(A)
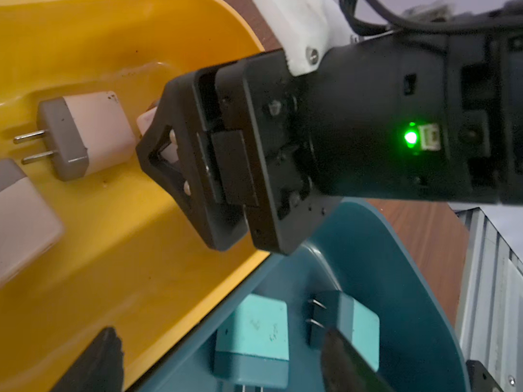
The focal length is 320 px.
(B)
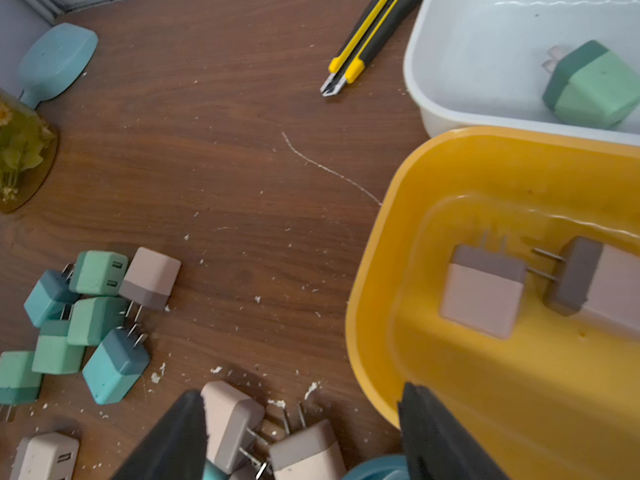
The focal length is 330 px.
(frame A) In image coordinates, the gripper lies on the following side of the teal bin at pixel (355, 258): left.
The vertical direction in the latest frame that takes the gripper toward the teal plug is up.
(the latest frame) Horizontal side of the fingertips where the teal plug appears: right
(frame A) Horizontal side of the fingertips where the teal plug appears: right
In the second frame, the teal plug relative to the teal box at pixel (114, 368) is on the right.
